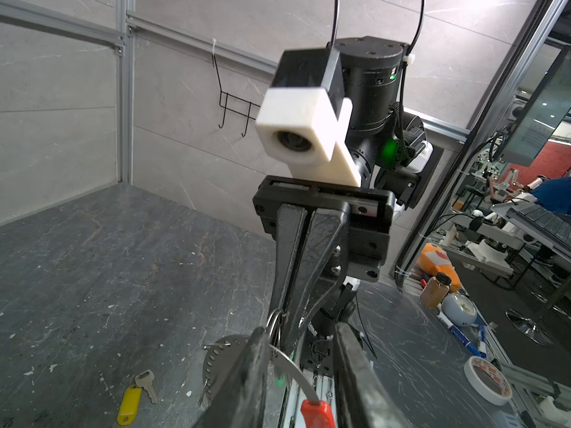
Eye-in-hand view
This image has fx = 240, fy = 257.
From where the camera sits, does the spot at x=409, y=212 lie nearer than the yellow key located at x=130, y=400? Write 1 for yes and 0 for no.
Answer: 0
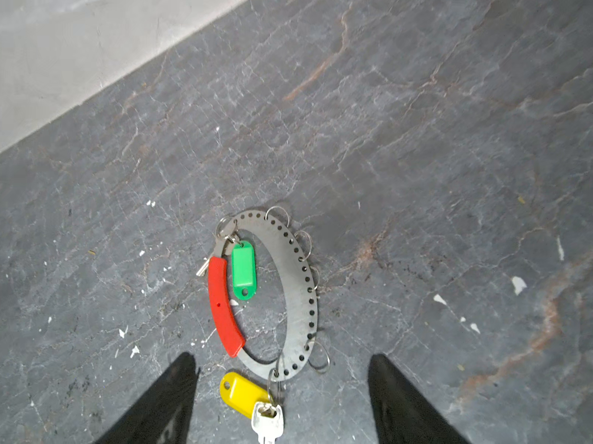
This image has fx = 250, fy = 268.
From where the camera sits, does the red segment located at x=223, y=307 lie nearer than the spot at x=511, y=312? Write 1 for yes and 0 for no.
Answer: 0
